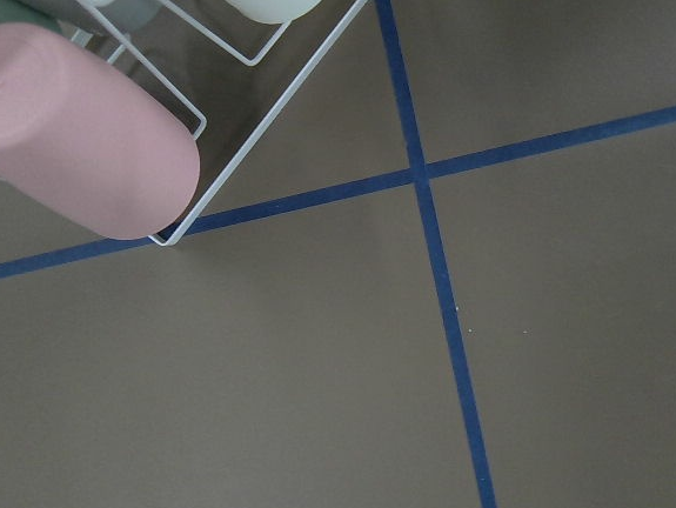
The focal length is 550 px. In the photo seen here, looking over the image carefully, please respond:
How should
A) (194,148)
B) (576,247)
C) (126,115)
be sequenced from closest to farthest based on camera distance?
1. (126,115)
2. (194,148)
3. (576,247)

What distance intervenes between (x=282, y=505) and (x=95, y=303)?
185mm

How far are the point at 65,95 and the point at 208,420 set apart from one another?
0.765 ft

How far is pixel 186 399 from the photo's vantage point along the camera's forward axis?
368 mm

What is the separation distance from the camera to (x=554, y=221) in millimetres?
346

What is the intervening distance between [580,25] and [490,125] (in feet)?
0.268

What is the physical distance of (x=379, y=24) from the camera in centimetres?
34.9

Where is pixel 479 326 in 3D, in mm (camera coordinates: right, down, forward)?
(91, 47, 352)

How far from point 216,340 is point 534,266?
0.698 feet

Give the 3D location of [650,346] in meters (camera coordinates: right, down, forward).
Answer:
(0.200, 0.059, 0.346)

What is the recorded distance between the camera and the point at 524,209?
13.68 inches

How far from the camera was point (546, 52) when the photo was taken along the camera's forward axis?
0.343 metres

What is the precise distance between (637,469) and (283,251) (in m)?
0.271

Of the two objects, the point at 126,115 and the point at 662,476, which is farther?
the point at 662,476

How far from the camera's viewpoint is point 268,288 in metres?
0.361

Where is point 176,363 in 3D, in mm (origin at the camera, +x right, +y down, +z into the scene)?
(-108, 74, 367)

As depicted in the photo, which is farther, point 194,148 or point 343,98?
point 343,98

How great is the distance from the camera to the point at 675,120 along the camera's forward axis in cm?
33.9

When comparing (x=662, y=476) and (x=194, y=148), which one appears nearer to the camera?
(x=194, y=148)

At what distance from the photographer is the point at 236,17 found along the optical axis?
35.5 centimetres

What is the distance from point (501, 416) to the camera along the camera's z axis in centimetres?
35.4

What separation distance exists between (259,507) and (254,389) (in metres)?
0.081

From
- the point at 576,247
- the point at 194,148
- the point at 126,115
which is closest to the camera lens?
the point at 126,115
